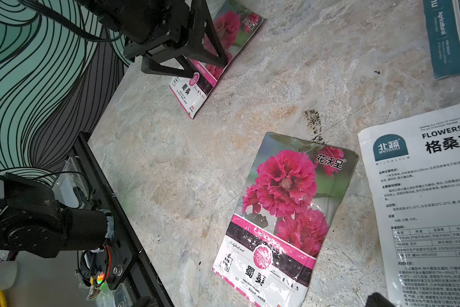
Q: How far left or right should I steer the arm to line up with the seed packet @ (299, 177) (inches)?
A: 1.8 inches to the right
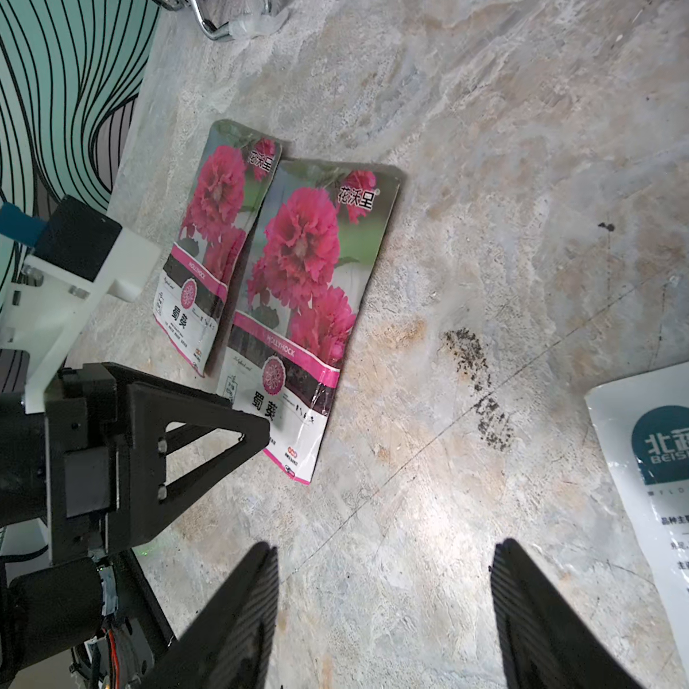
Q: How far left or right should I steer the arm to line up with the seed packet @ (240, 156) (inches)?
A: 4.1 inches to the left
